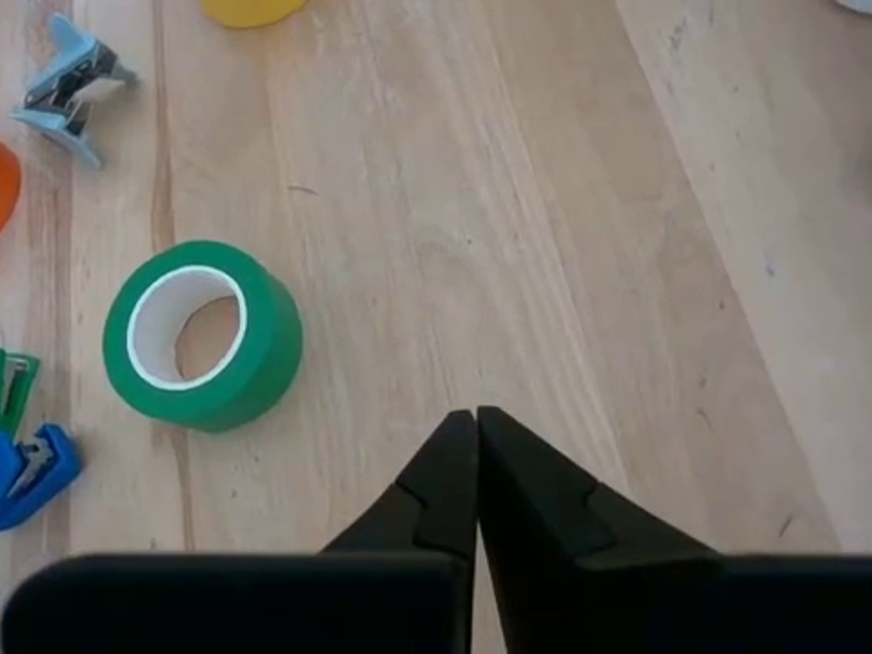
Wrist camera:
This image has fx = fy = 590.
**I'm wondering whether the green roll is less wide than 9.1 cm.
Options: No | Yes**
Yes

